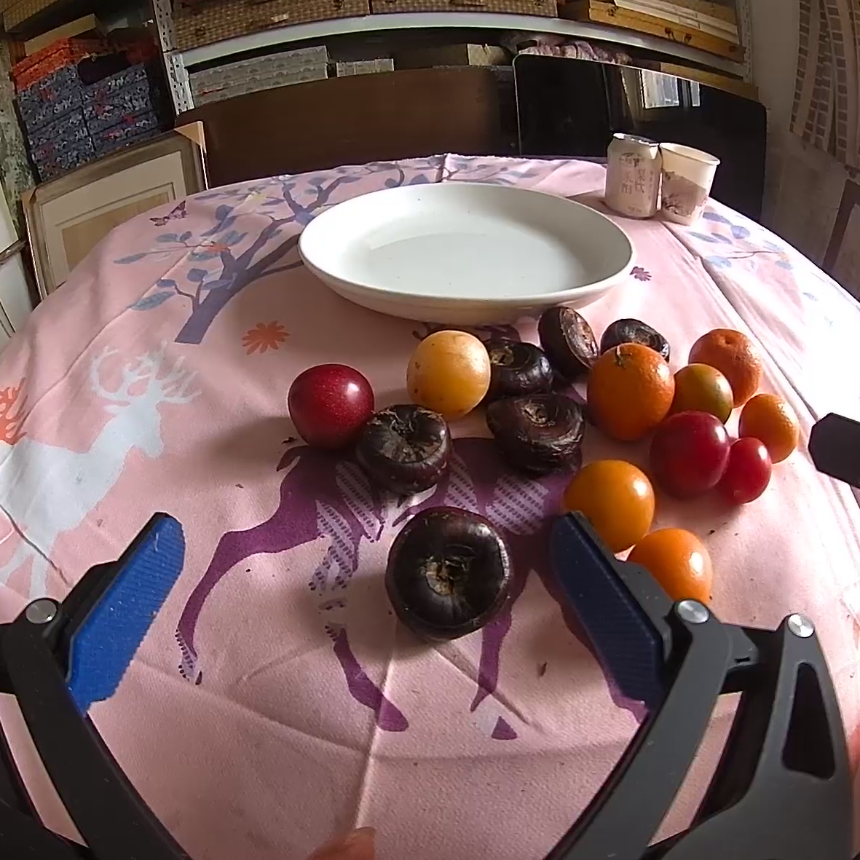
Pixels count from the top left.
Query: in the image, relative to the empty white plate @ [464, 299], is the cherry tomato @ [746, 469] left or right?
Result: right
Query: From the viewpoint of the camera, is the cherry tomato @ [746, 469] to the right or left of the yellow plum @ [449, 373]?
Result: right
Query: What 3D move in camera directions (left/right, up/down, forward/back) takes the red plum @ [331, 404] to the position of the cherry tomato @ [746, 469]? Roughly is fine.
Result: right 181 millimetres, then down 29 millimetres, then back 50 millimetres
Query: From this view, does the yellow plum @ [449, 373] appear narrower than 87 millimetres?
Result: yes
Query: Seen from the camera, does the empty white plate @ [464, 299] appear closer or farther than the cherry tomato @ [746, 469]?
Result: farther
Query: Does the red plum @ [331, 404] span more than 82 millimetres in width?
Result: no
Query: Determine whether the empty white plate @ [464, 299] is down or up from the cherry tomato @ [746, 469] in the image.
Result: up
